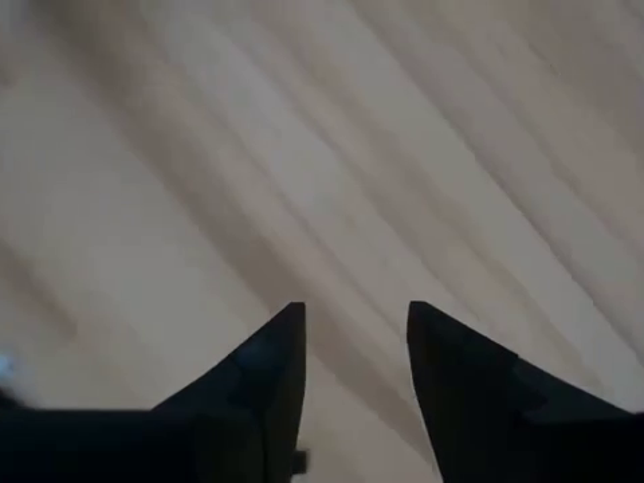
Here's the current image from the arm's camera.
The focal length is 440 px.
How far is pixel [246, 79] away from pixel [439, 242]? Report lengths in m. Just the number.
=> 0.140
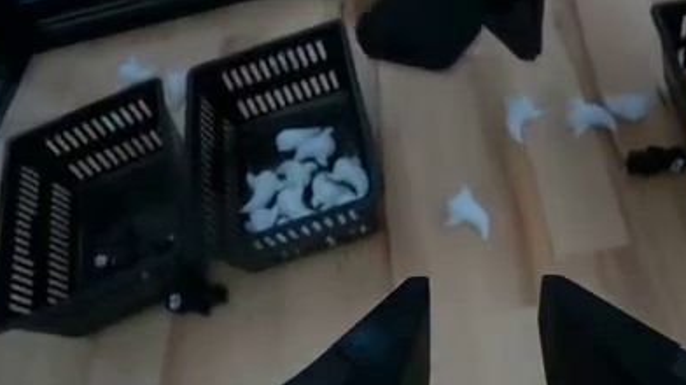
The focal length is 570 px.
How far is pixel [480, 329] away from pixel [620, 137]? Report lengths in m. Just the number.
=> 0.151
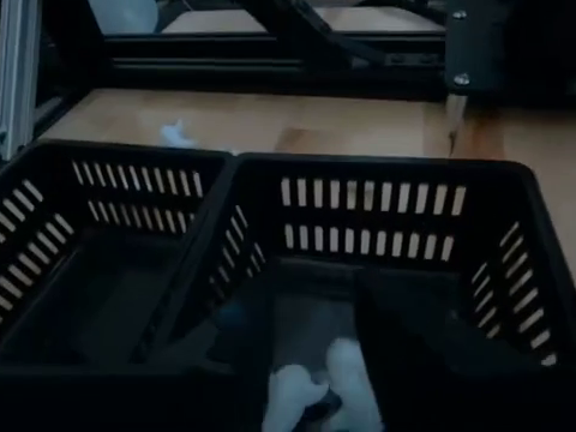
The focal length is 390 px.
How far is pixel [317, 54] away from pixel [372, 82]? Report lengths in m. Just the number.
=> 0.044
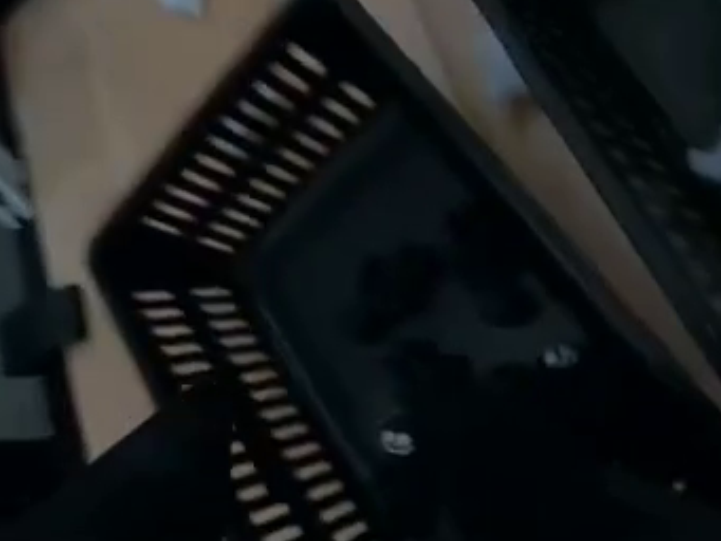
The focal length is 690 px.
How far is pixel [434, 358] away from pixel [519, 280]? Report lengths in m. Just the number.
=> 0.032
